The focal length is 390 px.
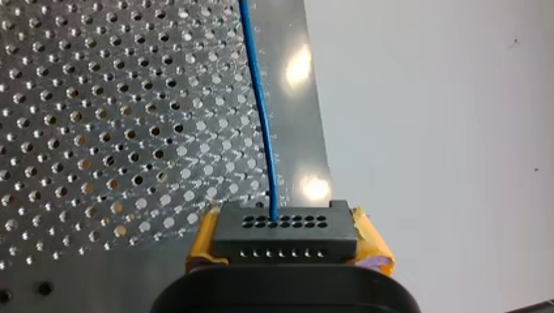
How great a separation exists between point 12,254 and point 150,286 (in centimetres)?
11.1

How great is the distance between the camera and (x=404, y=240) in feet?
1.35

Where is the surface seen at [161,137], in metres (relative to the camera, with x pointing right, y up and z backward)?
(-0.102, 0.026, -0.342)

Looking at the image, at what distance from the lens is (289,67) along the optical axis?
14.50 inches

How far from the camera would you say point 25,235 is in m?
0.32

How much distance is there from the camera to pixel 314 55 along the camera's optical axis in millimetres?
389

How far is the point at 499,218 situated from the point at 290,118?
0.27 metres

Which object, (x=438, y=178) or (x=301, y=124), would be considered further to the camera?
(x=438, y=178)

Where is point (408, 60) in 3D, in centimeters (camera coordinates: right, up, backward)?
(13.6, 11.2, -41.5)

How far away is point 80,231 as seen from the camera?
32.7cm

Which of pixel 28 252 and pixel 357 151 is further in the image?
pixel 357 151

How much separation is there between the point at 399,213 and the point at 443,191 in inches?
2.28

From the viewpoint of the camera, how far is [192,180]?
0.35 metres

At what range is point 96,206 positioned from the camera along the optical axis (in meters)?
0.33

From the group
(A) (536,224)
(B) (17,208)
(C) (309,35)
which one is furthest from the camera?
(A) (536,224)

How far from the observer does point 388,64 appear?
1.336 feet

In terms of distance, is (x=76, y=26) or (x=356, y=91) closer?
(x=76, y=26)

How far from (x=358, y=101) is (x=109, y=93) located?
0.768 ft

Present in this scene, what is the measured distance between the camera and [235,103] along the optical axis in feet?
1.17

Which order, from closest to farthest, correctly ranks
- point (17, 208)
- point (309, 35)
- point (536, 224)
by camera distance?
point (17, 208)
point (309, 35)
point (536, 224)

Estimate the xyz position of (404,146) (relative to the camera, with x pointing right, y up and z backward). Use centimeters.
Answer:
(13.1, 2.2, -41.2)

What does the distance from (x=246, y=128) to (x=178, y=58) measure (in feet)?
0.28

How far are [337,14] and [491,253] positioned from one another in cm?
30.8
